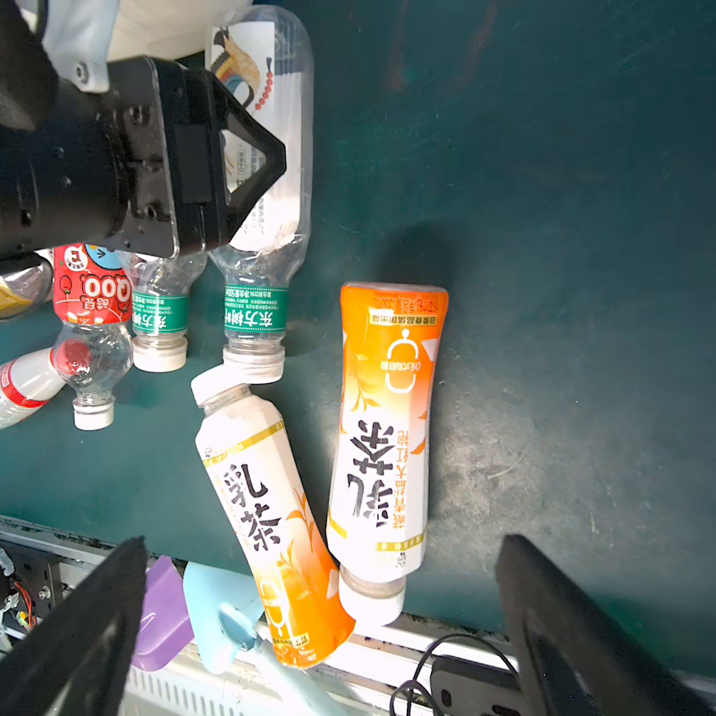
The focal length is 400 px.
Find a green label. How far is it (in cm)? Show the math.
Pixel: (254, 309)
Edges: (224, 308), (286, 311)
Size in the image = sqrt((286 - 224)**2 + (311 - 308)**2) = 62 px
Physical size ~ 4.1 cm
Distance from the camera = focal length * physical size / size in the image = 400 * 4.1 / 62 = 26.5 cm
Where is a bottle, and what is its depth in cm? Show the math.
Pixel: (242, 438)
Edges: (233, 528), (306, 500)
Size in the image = sqrt((306 - 233)**2 + (528 - 500)**2) = 78 px
Physical size ~ 5.1 cm
Distance from the camera = focal length * physical size / size in the image = 400 * 5.1 / 78 = 26.2 cm
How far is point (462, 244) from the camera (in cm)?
23.9
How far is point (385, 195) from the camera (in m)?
0.26
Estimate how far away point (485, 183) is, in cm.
23.0
